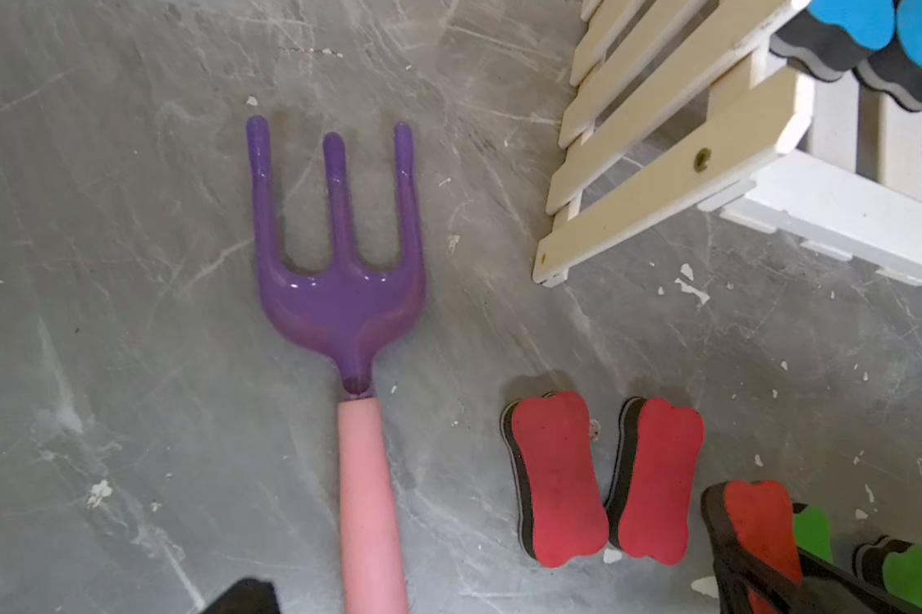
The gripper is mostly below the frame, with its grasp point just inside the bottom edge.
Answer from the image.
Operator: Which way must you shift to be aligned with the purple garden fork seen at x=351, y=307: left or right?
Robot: Left
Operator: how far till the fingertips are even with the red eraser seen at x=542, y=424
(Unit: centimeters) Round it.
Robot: About 14 centimeters
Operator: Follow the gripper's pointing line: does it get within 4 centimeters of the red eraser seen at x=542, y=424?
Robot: No
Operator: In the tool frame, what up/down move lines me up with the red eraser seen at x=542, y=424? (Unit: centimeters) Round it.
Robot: 7 centimeters down
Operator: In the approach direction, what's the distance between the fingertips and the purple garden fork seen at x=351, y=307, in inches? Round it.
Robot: About 6 inches
